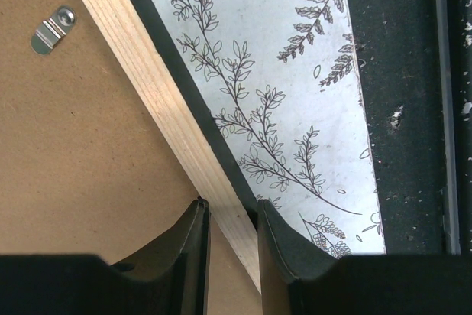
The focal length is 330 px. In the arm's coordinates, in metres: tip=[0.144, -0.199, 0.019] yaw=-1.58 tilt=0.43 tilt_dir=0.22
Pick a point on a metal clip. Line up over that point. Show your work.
Metal clip: pixel (55, 27)
Where the gripper would land: (235, 203)
Error right in the picture ≈ -0.069 m
Error up in the picture ≈ 0.074 m
Picture right, in the arm's axes = (cos(yaw), sin(yaw)) = (cos(-1.58), sin(-1.58)) = (-0.009, -1.000)
Picture up, in the arm's axes = (-sin(yaw), cos(yaw)) = (1.000, -0.009)
Move = error right * picture right + error up * picture up = -0.069 * (-0.009, -1.000) + 0.074 * (1.000, -0.009) = (0.075, 0.068) m
New position = tip + move = (0.144, -0.199) + (0.075, 0.068) = (0.219, -0.131) m
Length of the move = sqrt(0.075^2 + 0.068^2) = 0.101 m
Lined up to begin with (within 0.02 m)? 0.101 >= 0.02, so no
